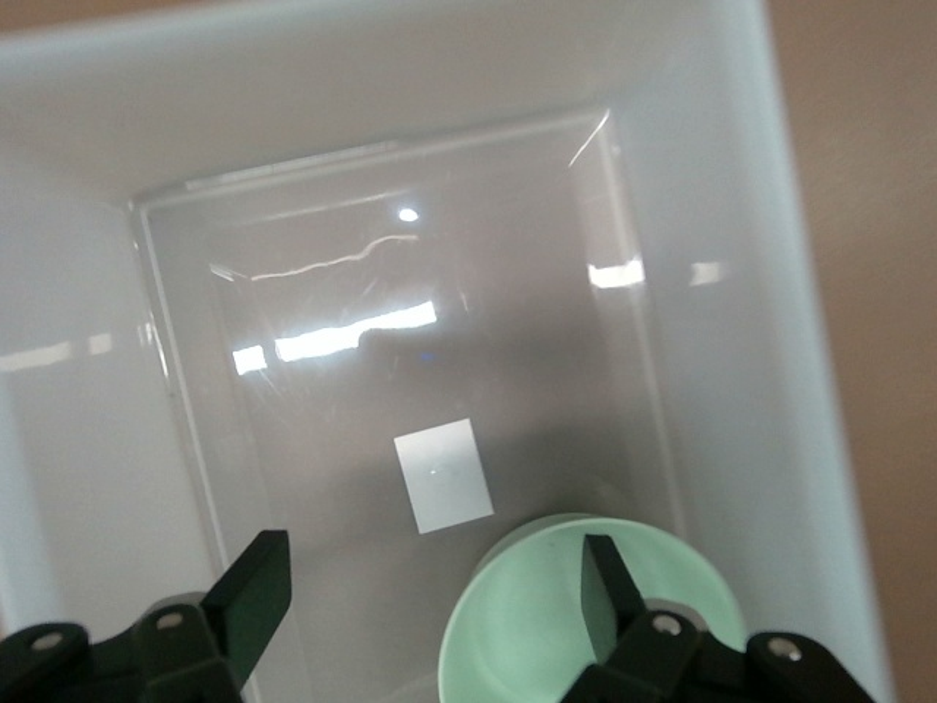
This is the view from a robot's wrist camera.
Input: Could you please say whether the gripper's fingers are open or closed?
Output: The gripper's fingers are open, with a wide gap between them.
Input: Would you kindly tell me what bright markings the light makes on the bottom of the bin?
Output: It makes shiny white streaks and patches of reflected light.
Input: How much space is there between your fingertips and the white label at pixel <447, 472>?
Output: 9.7cm.
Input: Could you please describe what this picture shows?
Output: A black two-fingered gripper is held over a translucent plastic bin containing a pale green cup and a small white rectangle on its bottom, with a brown surface outside the bin.
